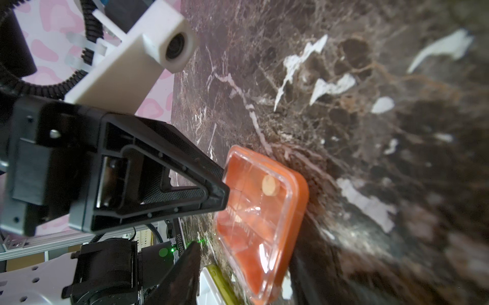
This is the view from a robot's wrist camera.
**vertical offset of the orange plastic pillbox from the tool axis in the gripper frame? Answer in a sentence.**
The TCP, moving up or down in the tool frame to center on the orange plastic pillbox, needs to go 0.7 cm down.

**Is the orange plastic pillbox positioned to the left or right of the gripper in this frame? Answer in a sentence.**
Measured against the claw, the orange plastic pillbox lies right.

**How far into the scene is the orange plastic pillbox, counting from the camera? Answer in a sentence.**
The distance between the lens and the orange plastic pillbox is 9.8 cm.

